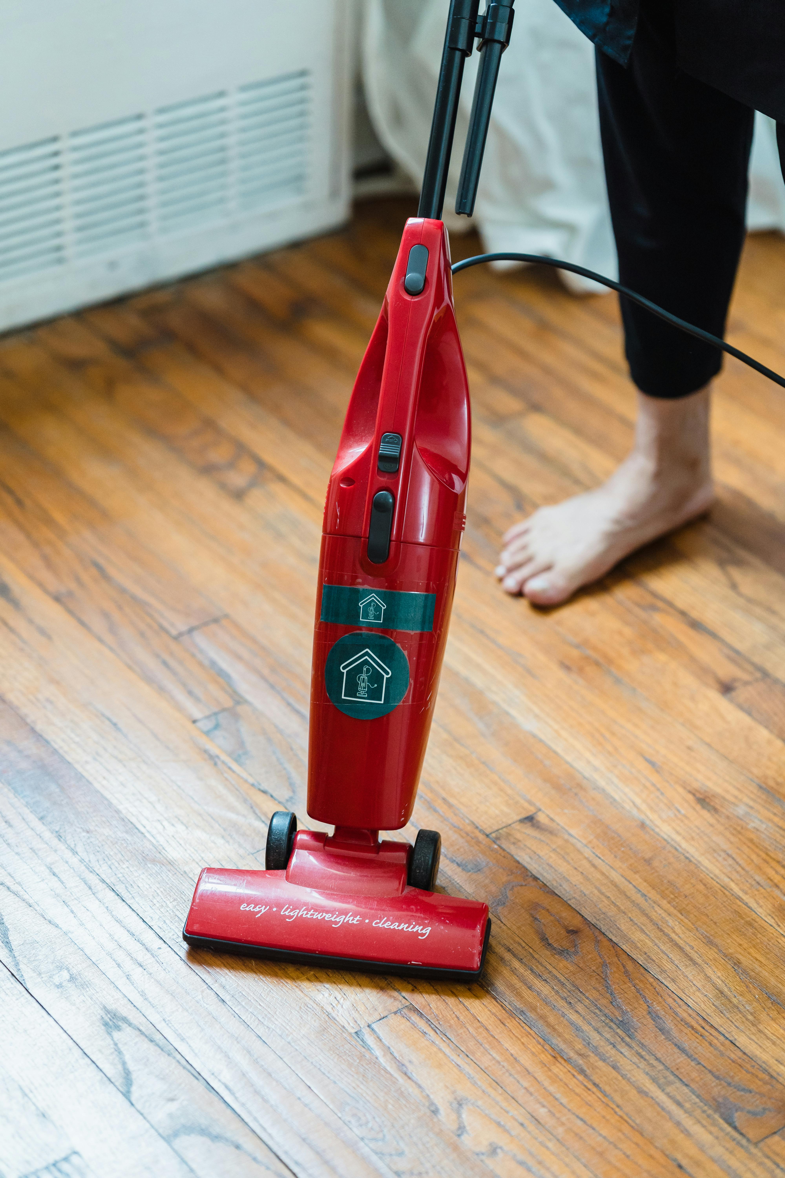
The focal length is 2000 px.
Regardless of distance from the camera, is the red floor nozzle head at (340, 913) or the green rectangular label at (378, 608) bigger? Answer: the red floor nozzle head
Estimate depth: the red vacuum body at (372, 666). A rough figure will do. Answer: Its depth is about 5 feet.
